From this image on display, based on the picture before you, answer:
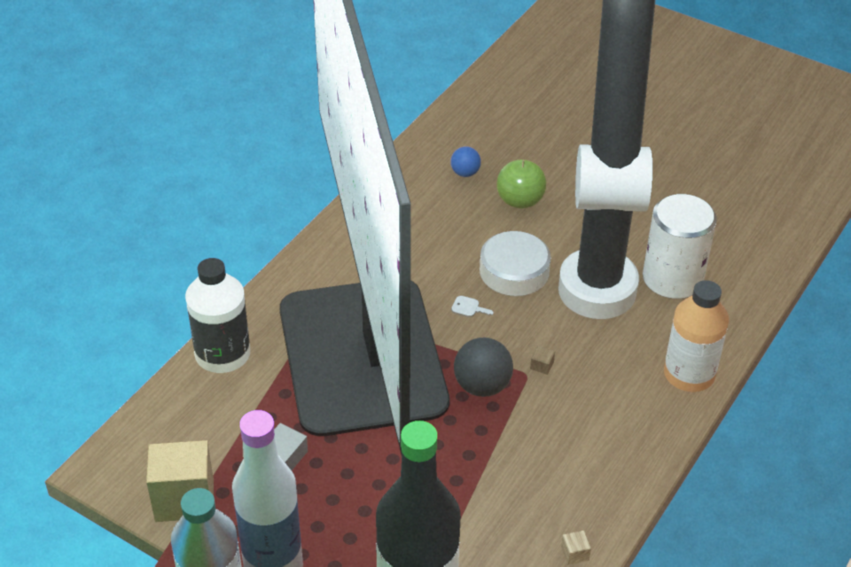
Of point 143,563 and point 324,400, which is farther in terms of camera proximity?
point 143,563

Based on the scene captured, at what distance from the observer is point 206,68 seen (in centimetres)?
344.5

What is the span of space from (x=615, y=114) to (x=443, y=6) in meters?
2.171

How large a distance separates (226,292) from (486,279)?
0.333m

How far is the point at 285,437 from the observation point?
153.5 centimetres

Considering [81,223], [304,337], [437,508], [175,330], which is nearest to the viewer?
[437,508]

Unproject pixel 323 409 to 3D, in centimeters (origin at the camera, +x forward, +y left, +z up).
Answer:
(158.4, 11.4, -14.0)

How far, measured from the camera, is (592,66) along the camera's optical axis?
6.705 ft

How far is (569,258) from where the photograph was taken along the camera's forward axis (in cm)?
172.0

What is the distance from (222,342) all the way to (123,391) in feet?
3.936

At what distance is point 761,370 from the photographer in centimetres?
278.9

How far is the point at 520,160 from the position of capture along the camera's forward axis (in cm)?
181.3

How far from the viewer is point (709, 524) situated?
2.536 metres

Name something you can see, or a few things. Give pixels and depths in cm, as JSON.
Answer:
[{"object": "monitor", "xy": [382, 260], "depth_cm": 129.7}, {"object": "cube", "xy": [542, 360], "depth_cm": 162.4}]

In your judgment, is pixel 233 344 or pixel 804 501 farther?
pixel 804 501

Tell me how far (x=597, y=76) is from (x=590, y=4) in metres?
0.646

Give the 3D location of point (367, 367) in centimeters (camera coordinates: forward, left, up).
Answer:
(162.8, 6.6, -9.6)

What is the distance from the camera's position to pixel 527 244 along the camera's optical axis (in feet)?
5.698
